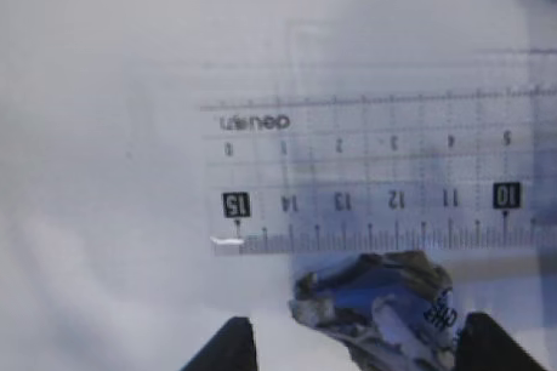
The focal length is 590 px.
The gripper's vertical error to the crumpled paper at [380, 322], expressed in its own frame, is 4mm up.
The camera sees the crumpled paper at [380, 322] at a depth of 117mm.
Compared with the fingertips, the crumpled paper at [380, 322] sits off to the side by 6mm to the right.
